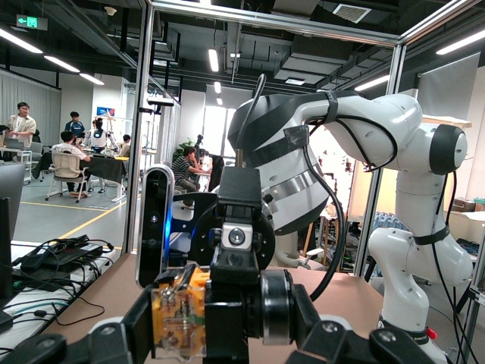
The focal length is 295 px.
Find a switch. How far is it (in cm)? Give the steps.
Position in the image: (178, 315)
Edge pixels: (151, 308), (203, 311)
Span in pixels = √((203 - 151)² + (311 - 308)²) = 52 px
Real span ≈ 2.4 cm
Depth = focal length × real span / span in pixels = 295 × 2.4 / 52 = 13.6 cm
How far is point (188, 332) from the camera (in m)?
0.134
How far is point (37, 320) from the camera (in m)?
0.873
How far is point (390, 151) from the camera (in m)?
0.558
